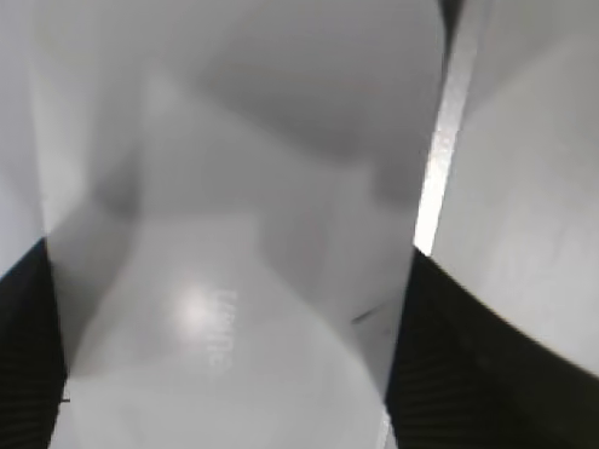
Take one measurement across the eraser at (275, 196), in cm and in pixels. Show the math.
Actual size ≈ 6.0 cm
Endpoints: (45, 196), (418, 196)
Size in the image = 418 − 45 = 373 px
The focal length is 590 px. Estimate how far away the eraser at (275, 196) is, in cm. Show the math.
Distance = focal length × actual size / size in the image = 590 × 6.0 / 373 = 9.5 cm
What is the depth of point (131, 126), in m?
0.093
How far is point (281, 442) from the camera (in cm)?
11.9
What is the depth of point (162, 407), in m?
0.118
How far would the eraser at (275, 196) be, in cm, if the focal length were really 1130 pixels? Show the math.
Distance = focal length × actual size / size in the image = 1130 × 6.0 / 373 = 18.2 cm
